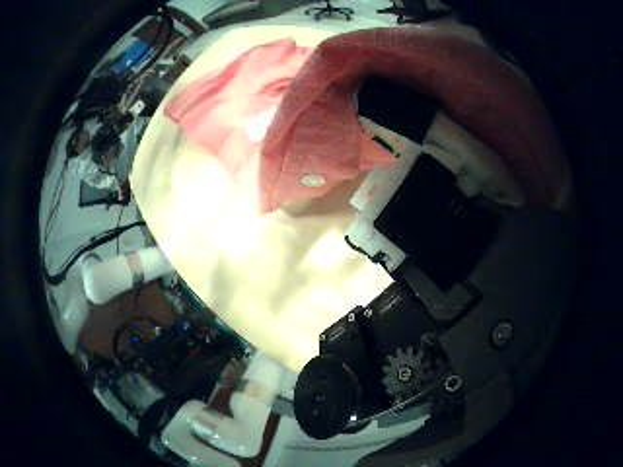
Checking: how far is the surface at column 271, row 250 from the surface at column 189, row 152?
Straight line: 304 millimetres.
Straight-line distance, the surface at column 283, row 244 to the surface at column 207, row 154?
Estimated: 251 millimetres.
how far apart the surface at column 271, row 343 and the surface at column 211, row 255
~245 millimetres
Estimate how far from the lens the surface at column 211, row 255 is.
Looks like 280 millimetres.
